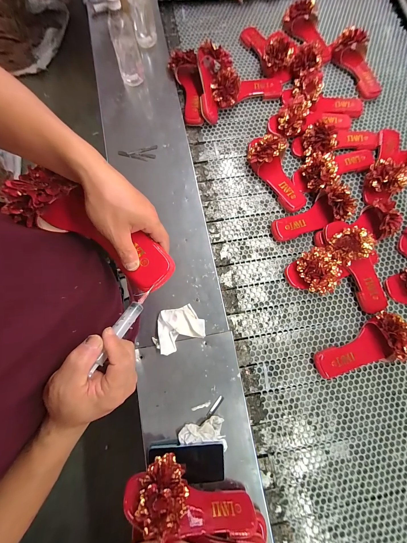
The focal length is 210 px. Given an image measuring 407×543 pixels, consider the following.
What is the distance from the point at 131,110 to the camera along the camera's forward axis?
63.6 centimetres

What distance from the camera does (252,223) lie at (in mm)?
607

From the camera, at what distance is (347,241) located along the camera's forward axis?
0.50 meters

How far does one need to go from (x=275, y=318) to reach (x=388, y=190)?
0.48m

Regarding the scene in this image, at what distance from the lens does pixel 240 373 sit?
0.50m

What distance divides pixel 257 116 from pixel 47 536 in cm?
230.8

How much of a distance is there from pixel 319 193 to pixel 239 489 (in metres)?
0.73

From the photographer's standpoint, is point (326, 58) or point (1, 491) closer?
point (1, 491)

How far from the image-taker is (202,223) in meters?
0.56

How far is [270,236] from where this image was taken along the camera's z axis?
23.58 inches

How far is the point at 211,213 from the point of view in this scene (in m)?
0.61

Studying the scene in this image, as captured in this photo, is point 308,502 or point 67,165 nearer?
point 67,165

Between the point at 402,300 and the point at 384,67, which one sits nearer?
the point at 402,300

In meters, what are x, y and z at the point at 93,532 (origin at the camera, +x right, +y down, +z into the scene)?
(-0.601, 1.427, 1.155)

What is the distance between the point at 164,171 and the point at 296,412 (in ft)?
2.35

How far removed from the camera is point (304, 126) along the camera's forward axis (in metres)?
0.61

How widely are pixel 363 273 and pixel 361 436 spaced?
391 millimetres

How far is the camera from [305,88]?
2.097ft

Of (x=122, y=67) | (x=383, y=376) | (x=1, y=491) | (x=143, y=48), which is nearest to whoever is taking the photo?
(x=1, y=491)

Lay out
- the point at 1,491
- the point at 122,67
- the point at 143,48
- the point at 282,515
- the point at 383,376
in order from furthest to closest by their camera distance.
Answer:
the point at 143,48 → the point at 122,67 → the point at 383,376 → the point at 282,515 → the point at 1,491

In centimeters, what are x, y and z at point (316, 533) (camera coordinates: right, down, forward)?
(24.9, 57.7, 46.5)

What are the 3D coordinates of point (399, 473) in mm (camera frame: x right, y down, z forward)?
(453, 468, 487)

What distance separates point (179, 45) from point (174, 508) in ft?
4.16
